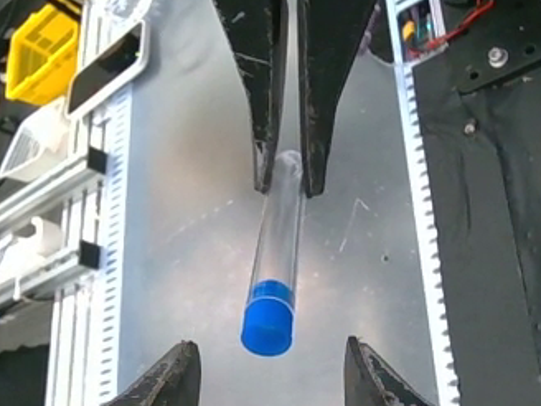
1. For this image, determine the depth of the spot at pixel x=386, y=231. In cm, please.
approximately 47.6 cm
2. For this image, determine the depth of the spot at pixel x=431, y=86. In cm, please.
approximately 49.2 cm
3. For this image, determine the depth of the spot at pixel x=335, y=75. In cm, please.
approximately 17.3 cm
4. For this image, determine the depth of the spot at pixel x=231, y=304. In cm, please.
approximately 55.8 cm
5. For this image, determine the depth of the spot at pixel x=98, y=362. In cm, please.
approximately 65.9 cm
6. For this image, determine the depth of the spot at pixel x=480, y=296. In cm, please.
approximately 40.9 cm
